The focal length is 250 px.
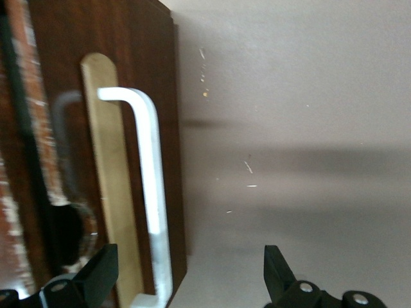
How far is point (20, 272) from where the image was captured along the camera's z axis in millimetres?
129

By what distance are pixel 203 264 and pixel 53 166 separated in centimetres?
27.5

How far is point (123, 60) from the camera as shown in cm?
18.6

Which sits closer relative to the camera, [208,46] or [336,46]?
[336,46]

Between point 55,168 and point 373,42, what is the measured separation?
0.934 ft

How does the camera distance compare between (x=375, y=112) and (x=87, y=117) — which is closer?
(x=87, y=117)

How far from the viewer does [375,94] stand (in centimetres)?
24.5

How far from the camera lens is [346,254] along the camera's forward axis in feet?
0.959

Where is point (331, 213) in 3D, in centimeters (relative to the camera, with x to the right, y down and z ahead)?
(14.3, 6.6, 28.6)

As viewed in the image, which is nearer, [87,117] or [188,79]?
[87,117]

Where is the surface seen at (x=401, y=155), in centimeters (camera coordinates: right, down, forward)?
(19.8, -0.2, 25.2)

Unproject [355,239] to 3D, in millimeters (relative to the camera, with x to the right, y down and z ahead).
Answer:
(171, 95, 285)

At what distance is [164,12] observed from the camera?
0.255m

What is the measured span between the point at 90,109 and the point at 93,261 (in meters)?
0.088

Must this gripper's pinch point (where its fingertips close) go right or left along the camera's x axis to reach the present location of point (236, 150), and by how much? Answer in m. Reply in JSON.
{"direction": "right", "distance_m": 0.045}

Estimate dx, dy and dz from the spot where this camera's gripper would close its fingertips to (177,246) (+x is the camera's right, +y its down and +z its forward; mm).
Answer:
(-28, 51, 147)

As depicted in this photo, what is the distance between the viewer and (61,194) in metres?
0.135

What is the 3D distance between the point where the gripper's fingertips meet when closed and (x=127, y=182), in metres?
0.070

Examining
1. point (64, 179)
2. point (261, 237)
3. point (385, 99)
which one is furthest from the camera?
point (261, 237)

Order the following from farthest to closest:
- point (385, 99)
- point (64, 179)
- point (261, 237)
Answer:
point (261, 237) > point (385, 99) > point (64, 179)

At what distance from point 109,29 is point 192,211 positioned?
0.771 ft

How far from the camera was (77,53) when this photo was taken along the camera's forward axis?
0.142m

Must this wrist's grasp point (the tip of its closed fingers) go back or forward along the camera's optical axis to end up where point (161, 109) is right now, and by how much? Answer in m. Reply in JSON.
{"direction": "forward", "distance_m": 0.090}

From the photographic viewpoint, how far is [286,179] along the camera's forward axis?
0.290 m

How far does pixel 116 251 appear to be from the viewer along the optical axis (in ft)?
0.486

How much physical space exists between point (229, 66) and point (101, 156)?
0.585 feet

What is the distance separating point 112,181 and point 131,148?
3.2cm
